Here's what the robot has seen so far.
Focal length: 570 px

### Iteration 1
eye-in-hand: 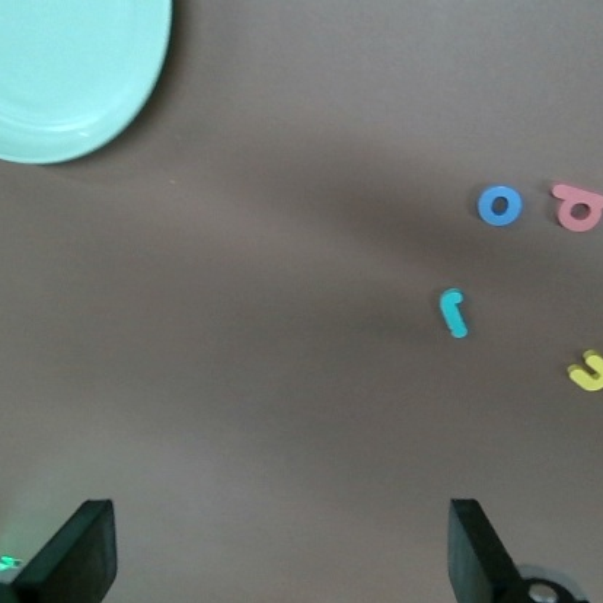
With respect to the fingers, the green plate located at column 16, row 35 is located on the left.
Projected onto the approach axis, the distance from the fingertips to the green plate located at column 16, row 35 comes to 192 mm.

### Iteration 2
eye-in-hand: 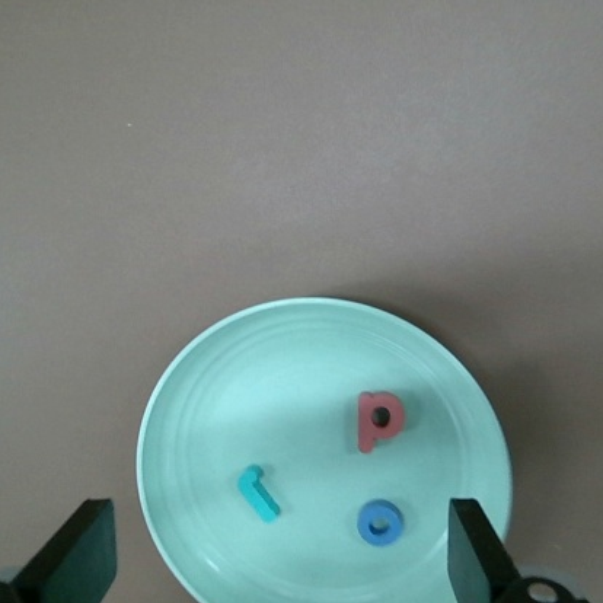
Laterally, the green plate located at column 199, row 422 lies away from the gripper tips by 57 mm to the left.

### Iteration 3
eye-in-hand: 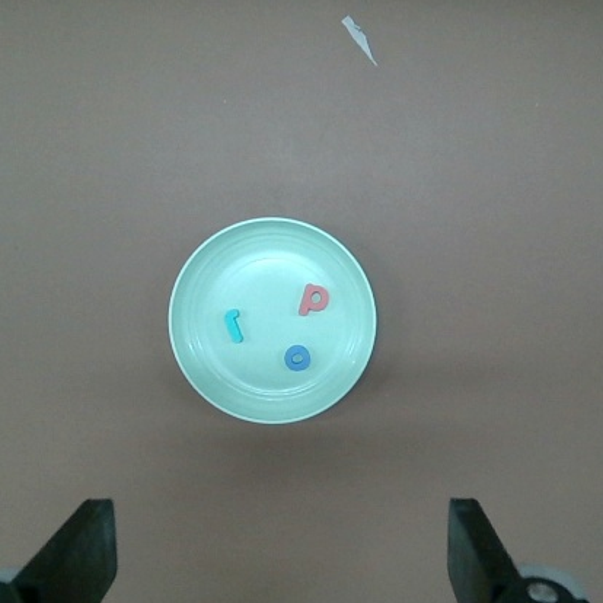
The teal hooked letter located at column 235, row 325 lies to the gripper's left.
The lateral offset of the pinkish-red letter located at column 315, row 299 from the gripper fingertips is 6 mm to the right.
